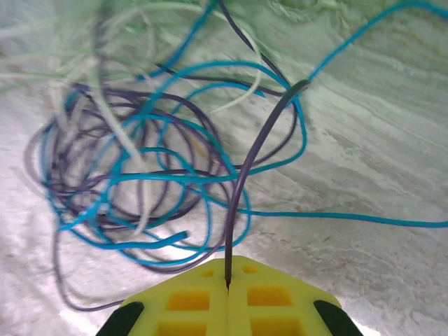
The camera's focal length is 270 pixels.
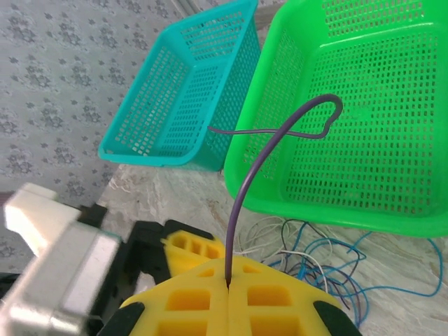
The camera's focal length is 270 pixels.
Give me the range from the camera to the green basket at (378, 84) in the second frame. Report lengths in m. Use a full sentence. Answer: The camera sees the green basket at (378, 84) in the second frame at a depth of 0.390 metres.
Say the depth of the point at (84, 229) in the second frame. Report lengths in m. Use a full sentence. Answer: The point at (84, 229) in the second frame appears at a camera distance of 0.124 metres.
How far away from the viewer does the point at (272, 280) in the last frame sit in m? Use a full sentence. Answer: The point at (272, 280) in the last frame has a depth from the camera of 0.074 metres.
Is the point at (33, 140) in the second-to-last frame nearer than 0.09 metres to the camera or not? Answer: Nope.
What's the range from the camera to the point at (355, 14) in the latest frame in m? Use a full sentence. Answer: Looking through the camera, the point at (355, 14) in the latest frame is about 0.425 metres away.
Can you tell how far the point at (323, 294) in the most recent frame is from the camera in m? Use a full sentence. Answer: The range from the camera to the point at (323, 294) in the most recent frame is 0.066 metres.
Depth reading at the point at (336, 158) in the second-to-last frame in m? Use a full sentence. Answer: The camera's distance to the point at (336, 158) in the second-to-last frame comes out to 0.116 metres.
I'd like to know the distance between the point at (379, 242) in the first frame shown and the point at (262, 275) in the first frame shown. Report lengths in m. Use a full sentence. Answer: Between the point at (379, 242) in the first frame shown and the point at (262, 275) in the first frame shown, the distance is 0.062 metres.
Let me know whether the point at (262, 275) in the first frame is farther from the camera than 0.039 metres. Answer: Yep.
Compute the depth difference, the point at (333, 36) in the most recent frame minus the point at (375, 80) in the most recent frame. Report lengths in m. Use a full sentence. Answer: Subtracting the depth of the point at (375, 80) in the most recent frame from that of the point at (333, 36) in the most recent frame gives 0.067 metres.
